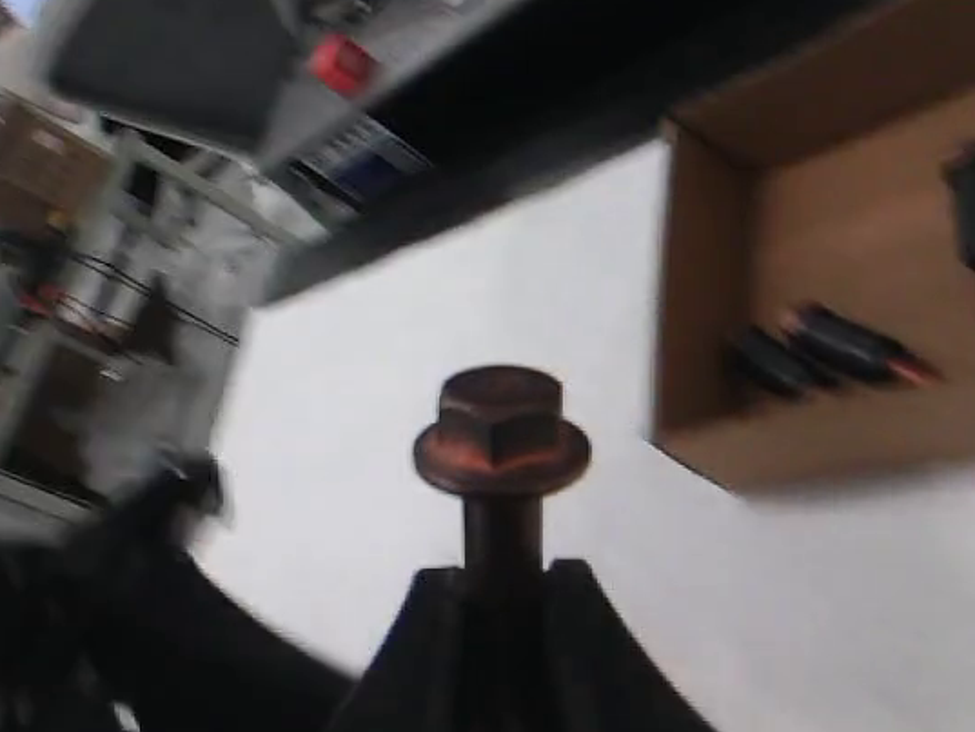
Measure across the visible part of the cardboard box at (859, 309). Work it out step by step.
Physical span ~ 17.1 cm
Edge pixels: (859, 17), (859, 473)
Span in pixels = 473 - 17 = 456 px
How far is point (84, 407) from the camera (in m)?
2.690
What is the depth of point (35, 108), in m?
2.326
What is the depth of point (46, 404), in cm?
266.5
